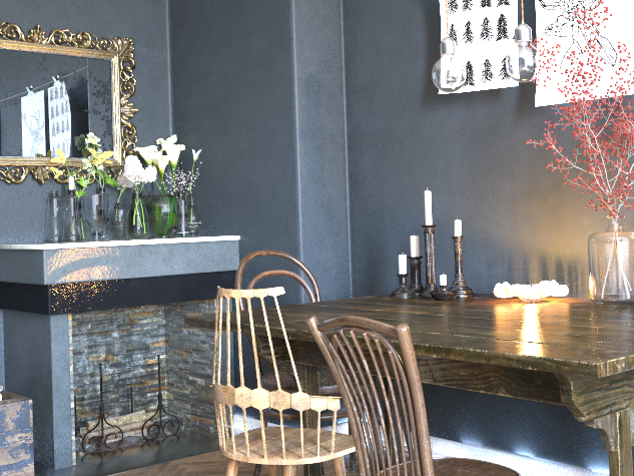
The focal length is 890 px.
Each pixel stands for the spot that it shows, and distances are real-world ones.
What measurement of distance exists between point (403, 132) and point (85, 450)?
6.69ft

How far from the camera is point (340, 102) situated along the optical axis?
4212 mm

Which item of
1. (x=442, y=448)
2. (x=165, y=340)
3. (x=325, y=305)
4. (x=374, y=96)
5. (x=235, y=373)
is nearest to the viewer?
(x=325, y=305)

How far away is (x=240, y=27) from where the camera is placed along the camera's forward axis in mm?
4355

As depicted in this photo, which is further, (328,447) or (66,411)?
(66,411)

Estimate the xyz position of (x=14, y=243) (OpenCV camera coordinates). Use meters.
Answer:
(-1.45, 0.02, 4.36)

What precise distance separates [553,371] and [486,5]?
1.97 metres

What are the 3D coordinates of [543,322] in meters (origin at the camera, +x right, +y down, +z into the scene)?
(0.64, 0.24, 2.47)

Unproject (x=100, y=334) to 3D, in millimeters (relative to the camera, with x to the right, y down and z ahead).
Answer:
(-1092, 485, 4585)

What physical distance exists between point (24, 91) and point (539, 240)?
8.45 feet

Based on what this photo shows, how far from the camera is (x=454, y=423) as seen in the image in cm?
377

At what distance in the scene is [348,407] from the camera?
6.90ft

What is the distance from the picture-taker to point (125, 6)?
4.72 metres

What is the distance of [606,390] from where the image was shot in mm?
2096

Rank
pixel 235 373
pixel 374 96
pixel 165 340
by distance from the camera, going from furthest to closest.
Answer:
pixel 165 340 > pixel 235 373 > pixel 374 96

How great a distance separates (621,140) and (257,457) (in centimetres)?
167

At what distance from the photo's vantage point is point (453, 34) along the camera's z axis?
3.55 meters

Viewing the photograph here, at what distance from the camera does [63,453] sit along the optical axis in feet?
12.9

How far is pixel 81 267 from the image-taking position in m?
3.92

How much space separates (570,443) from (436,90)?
5.04ft

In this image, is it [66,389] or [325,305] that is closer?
[325,305]

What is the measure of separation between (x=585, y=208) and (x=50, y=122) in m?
2.65

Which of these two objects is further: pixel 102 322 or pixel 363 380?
pixel 102 322
